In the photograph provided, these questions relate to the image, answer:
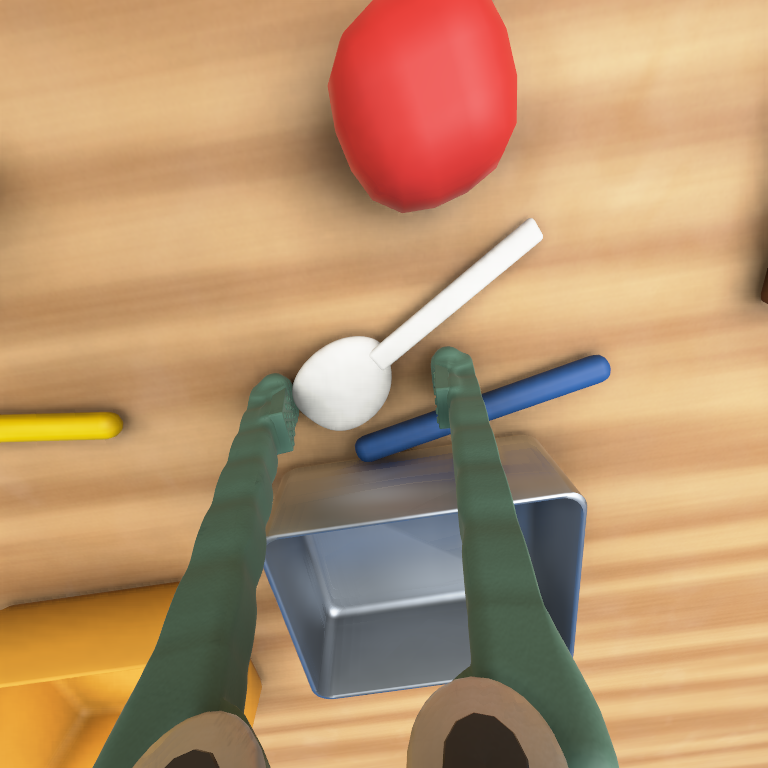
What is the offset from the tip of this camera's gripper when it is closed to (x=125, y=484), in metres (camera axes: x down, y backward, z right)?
(0.054, -0.021, -0.131)

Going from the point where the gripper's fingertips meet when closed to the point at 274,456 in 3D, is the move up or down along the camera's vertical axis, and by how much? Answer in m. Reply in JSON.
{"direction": "down", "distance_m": 0.025}

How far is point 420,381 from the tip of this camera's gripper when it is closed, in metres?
0.028

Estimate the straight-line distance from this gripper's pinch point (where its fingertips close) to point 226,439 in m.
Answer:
0.078

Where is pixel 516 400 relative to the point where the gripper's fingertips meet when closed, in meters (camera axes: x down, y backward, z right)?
(0.007, 0.003, 0.073)

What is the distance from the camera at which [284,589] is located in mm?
168

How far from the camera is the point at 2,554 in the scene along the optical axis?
21.0cm

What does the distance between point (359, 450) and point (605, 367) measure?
123mm

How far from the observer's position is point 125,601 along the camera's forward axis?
0.212 m

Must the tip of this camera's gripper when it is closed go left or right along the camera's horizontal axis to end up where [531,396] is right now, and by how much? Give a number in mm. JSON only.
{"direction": "right", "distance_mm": 80}

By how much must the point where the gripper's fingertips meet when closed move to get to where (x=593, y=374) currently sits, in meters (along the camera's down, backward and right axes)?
(-0.005, 0.007, 0.107)

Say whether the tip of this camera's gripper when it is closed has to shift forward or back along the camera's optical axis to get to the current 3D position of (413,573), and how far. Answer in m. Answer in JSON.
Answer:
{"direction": "forward", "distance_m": 0.051}

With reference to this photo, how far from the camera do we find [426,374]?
0.176 metres

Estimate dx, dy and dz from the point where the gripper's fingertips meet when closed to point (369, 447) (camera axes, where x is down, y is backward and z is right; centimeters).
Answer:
(3.1, -0.4, 0.3)

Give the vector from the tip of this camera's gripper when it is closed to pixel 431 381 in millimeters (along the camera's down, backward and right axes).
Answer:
(-2, -4, 33)

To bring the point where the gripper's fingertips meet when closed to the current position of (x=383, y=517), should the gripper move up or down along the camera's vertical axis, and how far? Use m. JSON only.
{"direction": "down", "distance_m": 0.054}

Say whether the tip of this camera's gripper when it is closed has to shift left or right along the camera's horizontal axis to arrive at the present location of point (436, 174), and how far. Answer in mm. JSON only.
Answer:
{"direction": "right", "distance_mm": 25}

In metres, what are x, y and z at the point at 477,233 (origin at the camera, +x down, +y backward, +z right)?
(-0.064, -0.152, 0.040)
